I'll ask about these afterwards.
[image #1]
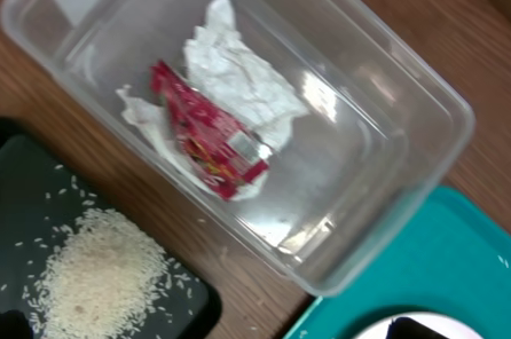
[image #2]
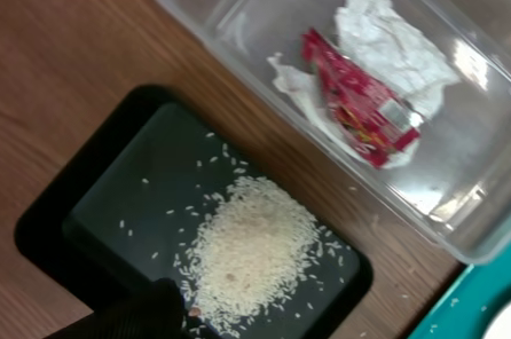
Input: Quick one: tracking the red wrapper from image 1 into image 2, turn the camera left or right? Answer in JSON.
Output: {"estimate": "right"}
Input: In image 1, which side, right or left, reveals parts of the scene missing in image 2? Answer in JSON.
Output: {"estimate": "right"}
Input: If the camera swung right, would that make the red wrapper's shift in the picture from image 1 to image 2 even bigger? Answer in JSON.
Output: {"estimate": "no"}
